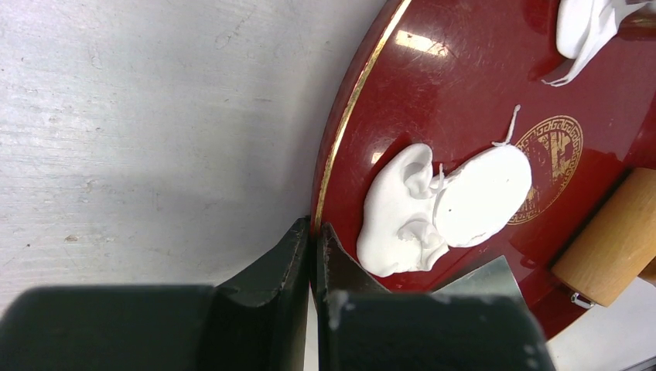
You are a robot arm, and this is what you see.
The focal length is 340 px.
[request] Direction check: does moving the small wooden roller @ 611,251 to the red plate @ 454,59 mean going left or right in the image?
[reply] left
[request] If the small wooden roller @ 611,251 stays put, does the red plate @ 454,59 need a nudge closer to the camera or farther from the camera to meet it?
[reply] farther
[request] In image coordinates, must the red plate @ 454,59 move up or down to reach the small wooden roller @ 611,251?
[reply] down
